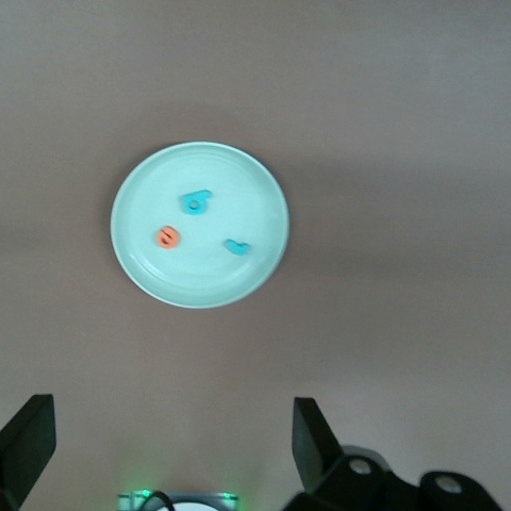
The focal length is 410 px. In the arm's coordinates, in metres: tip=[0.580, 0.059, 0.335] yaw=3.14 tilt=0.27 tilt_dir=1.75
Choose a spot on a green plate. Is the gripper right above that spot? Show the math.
Green plate: pixel (213, 281)
Going straight down, the gripper lands at: (178, 202)
Error right in the image ≈ 0.040 m
Error up in the image ≈ -0.102 m
Image right, in the arm's axes = (cos(yaw), sin(yaw)) = (cos(3.14), sin(3.14)) = (-1.000, 0.002)
Image up, in the arm's axes = (-sin(yaw), cos(yaw)) = (-0.002, -1.000)
Move = error right × image right + error up × image up = 0.040 × (-1.000, 0.002) + (-0.102) × (-0.002, -1.000) = (-0.040, 0.102) m
Goal = tip + move = (0.580, 0.059) + (-0.040, 0.102) = (0.540, 0.161) m
Distance to move = √((-0.040)² + 0.102²) = 0.110 m
Lined up (within 0.02 m)? 0.110 ≥ 0.02, so no
